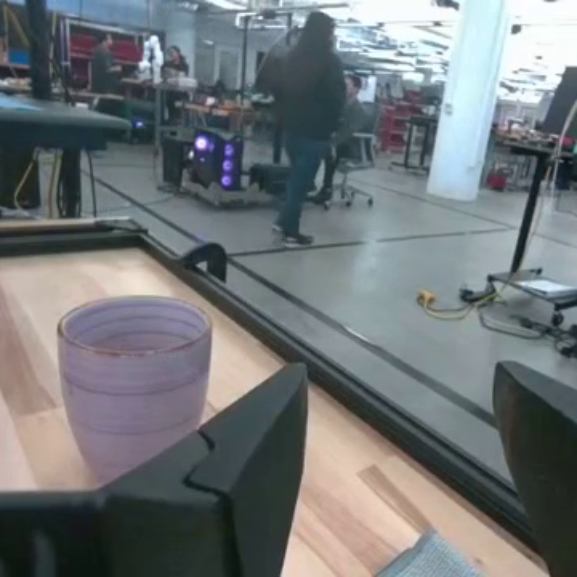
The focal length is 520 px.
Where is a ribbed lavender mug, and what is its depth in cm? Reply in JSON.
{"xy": [133, 338], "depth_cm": 34.8}
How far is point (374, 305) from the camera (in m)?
3.12
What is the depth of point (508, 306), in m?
3.37
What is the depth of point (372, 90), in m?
5.25
